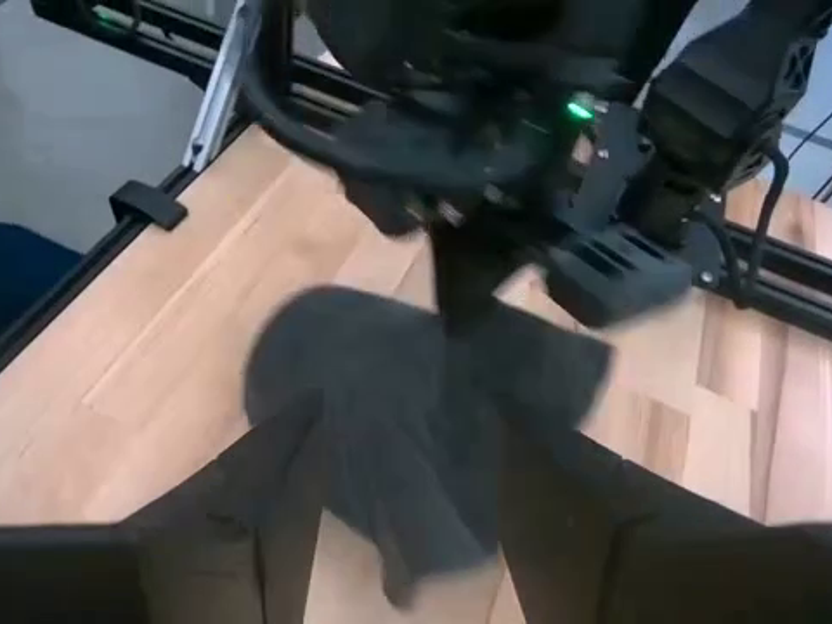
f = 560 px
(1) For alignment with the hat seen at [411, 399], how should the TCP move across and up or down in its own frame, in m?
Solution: 0.025 m right and 0.124 m down
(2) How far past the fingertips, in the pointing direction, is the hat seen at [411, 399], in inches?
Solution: approximately 8.9 in
